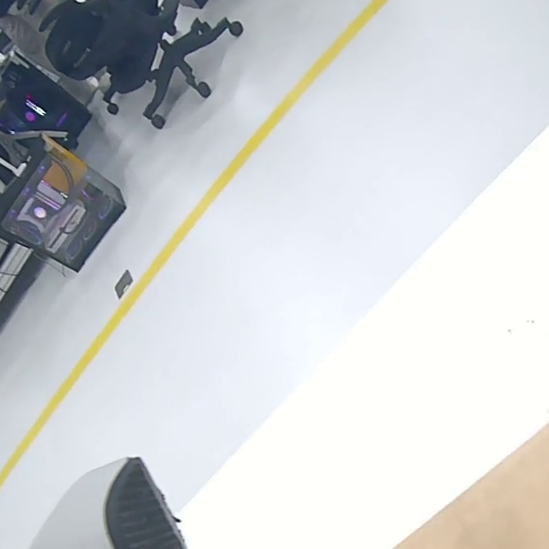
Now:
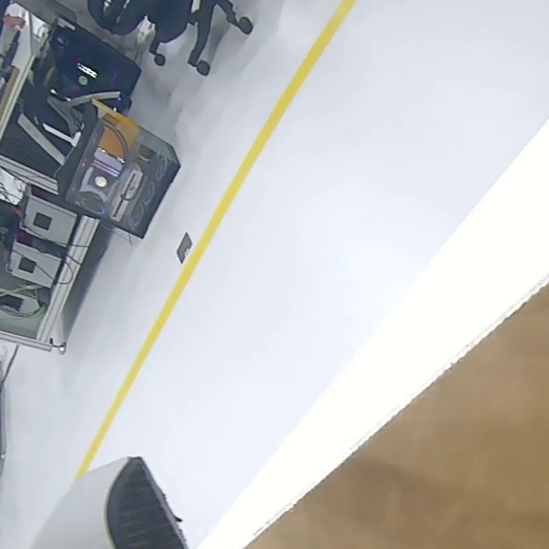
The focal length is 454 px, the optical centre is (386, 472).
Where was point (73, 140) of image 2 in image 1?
[17, 170]
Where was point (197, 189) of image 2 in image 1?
[142, 230]
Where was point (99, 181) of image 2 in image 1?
[38, 212]
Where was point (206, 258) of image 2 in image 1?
[145, 297]
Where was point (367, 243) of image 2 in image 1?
[312, 293]
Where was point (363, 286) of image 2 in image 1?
[307, 330]
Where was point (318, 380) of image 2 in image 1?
[258, 416]
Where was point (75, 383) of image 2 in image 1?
out of view
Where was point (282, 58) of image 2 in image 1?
[237, 123]
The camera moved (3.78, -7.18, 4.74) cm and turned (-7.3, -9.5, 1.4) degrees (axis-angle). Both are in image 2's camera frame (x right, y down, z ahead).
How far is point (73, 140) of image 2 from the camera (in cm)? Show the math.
In image 1: (17, 170)
Lens distortion: too large to triangulate
Depth by eye ≈ 209.2 cm
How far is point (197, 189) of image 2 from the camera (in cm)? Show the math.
In image 1: (142, 230)
Lens distortion: too large to triangulate
Depth by eye ≈ 210.4 cm
